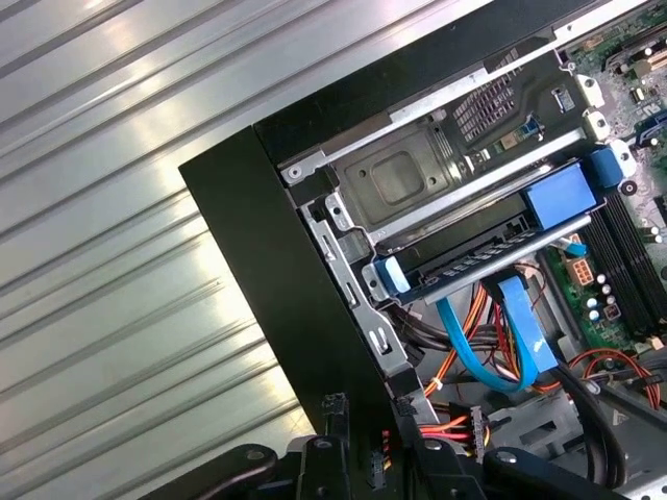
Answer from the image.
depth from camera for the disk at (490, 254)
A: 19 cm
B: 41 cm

A: 19 cm

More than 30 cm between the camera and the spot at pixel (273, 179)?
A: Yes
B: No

B: No

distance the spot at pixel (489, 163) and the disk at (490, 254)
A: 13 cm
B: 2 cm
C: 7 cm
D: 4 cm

A: 13 cm

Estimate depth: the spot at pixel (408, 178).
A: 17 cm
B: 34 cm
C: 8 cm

B: 34 cm

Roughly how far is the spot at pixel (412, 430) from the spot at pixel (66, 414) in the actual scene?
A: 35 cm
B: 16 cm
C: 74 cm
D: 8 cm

A: 35 cm

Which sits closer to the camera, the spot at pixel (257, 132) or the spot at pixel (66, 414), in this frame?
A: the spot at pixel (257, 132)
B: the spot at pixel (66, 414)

A: the spot at pixel (257, 132)

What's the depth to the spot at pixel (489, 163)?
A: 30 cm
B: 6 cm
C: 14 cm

A: 30 cm

